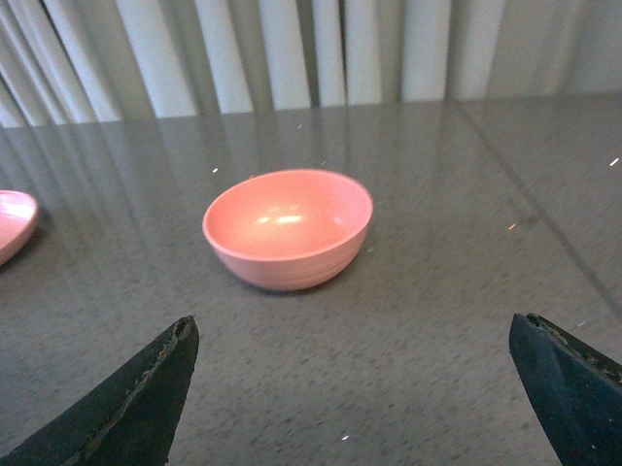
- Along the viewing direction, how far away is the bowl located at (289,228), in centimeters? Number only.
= 38.0
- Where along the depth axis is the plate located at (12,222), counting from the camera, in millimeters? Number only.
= 437
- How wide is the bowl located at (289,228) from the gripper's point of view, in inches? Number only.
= 4.9
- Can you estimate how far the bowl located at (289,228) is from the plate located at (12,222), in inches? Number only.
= 12.8
